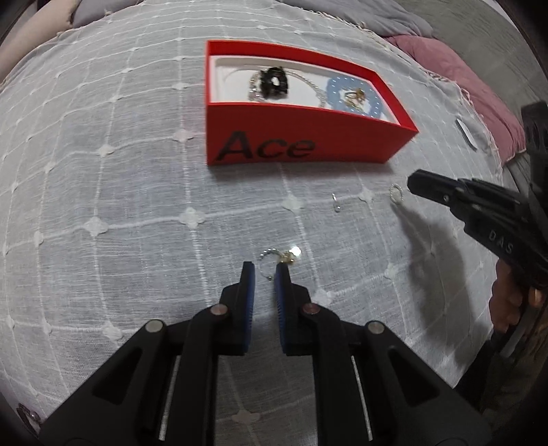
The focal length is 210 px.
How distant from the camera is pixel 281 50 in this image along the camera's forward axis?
5.63 inches

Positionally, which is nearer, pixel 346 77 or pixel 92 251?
pixel 92 251

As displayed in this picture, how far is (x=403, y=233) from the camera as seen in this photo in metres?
0.163

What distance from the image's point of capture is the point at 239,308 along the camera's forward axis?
7.9cm

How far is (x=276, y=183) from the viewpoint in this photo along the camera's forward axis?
0.505 ft

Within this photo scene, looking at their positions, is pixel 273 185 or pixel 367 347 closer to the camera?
pixel 367 347

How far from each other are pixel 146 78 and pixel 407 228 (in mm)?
312

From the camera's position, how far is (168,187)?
0.443 ft

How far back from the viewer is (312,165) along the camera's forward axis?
16.7 cm

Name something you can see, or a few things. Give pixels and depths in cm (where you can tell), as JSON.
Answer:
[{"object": "gold charm", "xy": [290, 257]}, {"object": "small loose earring", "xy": [336, 203], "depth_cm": 15.9}, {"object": "tiny beaded ring", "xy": [396, 194]}]

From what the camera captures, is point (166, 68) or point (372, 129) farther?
point (166, 68)

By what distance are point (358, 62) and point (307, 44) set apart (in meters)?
0.102

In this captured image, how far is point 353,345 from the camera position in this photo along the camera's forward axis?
60 millimetres

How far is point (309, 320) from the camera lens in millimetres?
72

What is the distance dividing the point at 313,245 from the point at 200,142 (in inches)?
4.51

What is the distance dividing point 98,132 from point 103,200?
76mm

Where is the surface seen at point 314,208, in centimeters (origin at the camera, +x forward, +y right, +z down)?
(15.3, 3.6, -0.6)

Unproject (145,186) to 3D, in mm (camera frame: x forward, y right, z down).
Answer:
(131, -85, -21)
